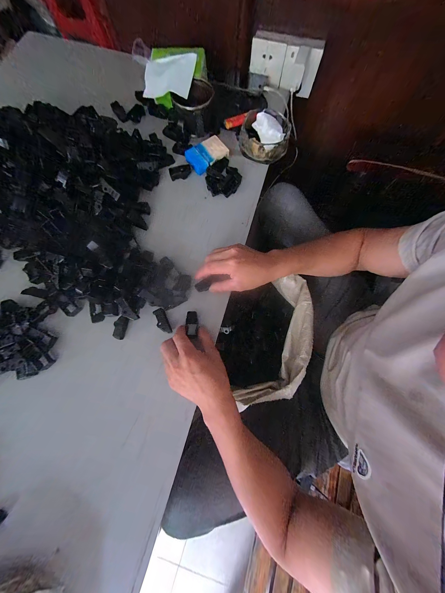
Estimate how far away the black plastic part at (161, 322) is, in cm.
35.7
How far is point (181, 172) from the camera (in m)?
0.438
